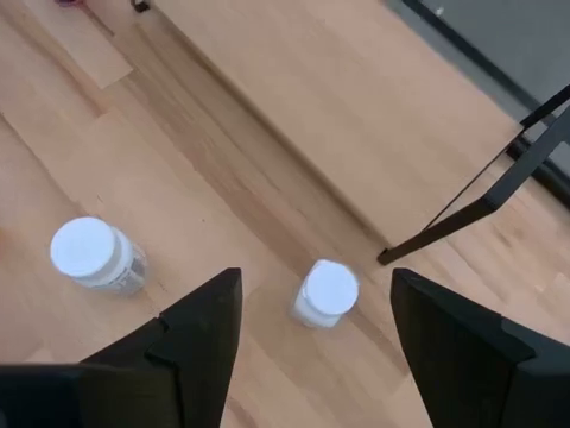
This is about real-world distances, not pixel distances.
Measured point to point, the spot at pixel (381, 390) and the spot at pixel (309, 297) are 13.5 cm apart.
Between the spot at pixel (309, 297) and the spot at pixel (400, 123), the one closer to the camera is the spot at pixel (309, 297).
As the crow flies, the spot at pixel (562, 290) to the spot at pixel (145, 237) is 42.2 cm.
